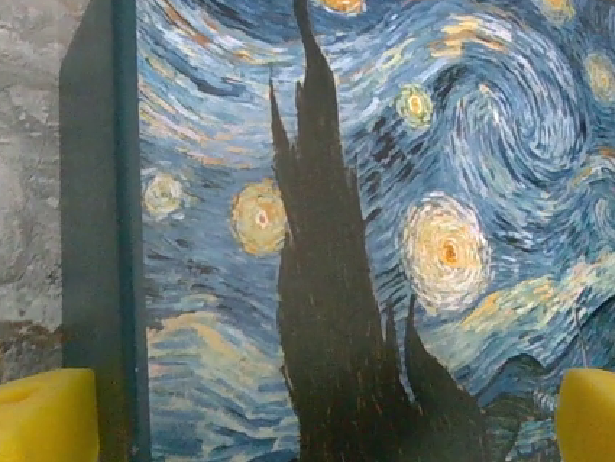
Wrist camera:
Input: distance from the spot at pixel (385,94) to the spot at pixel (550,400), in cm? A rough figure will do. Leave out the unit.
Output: 7
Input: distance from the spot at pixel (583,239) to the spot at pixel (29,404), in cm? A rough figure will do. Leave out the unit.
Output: 12
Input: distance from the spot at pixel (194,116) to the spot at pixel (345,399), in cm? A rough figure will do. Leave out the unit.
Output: 5
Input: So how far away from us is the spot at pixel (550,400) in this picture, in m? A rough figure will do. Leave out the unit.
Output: 0.12
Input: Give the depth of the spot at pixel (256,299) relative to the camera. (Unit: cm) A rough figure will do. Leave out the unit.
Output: 9
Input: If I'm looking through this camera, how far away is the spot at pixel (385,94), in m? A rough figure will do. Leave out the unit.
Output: 0.11
